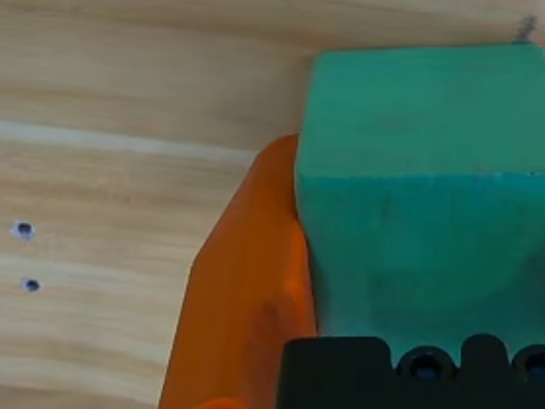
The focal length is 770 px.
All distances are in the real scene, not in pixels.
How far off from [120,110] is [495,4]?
73 mm

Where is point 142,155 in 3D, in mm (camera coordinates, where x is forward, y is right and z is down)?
(158, -25, -10)

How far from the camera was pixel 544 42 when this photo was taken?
0.130 metres

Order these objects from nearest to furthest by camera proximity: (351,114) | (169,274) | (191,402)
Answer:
1. (191,402)
2. (351,114)
3. (169,274)

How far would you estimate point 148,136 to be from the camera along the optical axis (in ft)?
0.508

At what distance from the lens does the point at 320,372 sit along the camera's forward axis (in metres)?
0.079

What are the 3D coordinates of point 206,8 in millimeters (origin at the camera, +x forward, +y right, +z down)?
(136, -11, -35)

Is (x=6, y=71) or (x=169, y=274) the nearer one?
(x=6, y=71)

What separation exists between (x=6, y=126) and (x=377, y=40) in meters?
0.075

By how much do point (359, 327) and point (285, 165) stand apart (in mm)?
28

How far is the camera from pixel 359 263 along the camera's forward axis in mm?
115

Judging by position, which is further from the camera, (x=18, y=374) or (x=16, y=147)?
(x=18, y=374)

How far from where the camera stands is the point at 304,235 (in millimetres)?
114

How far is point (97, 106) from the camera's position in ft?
0.500

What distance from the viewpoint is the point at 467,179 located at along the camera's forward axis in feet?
0.343

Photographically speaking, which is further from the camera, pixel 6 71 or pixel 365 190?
pixel 6 71

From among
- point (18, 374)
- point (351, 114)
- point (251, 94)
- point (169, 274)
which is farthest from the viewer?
point (18, 374)

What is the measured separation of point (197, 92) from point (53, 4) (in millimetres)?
29

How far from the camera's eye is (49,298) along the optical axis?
186 mm

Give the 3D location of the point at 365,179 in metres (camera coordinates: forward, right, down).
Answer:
(0.107, 0.013, -0.004)

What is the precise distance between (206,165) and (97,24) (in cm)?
3.4

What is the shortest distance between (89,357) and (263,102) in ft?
0.278

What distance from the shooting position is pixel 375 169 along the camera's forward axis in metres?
0.108
